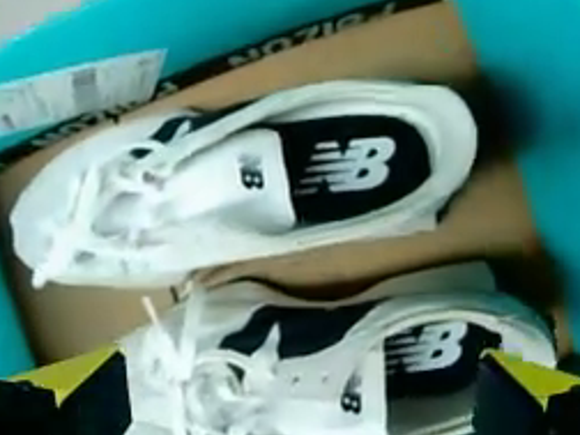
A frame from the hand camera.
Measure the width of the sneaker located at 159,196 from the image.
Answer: About 7.2 cm
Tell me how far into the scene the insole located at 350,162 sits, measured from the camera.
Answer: About 27.5 cm
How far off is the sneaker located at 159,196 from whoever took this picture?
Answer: About 23.5 cm
